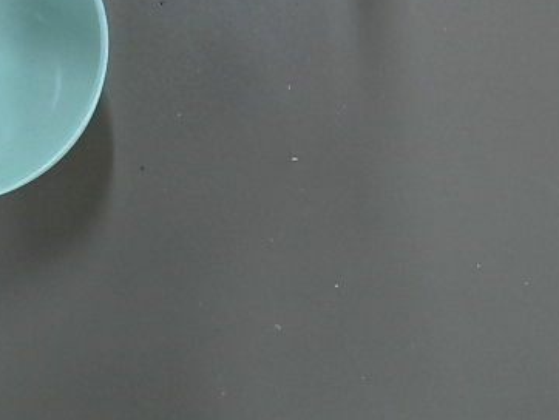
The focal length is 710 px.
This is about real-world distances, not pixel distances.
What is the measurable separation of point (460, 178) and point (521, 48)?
7.7 centimetres

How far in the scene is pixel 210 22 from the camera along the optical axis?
1.178ft

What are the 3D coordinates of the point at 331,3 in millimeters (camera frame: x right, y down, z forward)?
(27, -107, 366)

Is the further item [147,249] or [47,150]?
[147,249]

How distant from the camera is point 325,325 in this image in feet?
1.13

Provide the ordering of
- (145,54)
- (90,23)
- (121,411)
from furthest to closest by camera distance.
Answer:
(145,54), (121,411), (90,23)

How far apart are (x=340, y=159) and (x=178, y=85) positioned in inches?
3.52

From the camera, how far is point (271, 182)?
0.35 meters

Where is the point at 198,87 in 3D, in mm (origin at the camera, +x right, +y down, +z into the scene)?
(-41, -62, 354)

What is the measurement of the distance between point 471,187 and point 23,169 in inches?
8.42

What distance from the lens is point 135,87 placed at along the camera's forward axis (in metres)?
0.35

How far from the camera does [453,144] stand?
0.36m

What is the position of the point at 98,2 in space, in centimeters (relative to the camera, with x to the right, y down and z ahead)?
(-7.8, -8.9, 29.8)

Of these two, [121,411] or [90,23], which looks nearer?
[90,23]

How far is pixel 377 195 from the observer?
35.6cm

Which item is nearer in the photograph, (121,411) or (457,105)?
(121,411)

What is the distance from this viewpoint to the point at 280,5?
1.192ft

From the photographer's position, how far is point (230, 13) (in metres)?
0.36

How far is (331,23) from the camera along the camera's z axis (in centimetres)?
36.5

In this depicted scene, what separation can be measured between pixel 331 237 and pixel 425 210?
0.160 feet

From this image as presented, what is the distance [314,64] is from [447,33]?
0.236ft

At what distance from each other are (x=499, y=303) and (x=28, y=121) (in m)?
0.24

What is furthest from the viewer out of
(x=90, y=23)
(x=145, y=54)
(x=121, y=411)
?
(x=145, y=54)
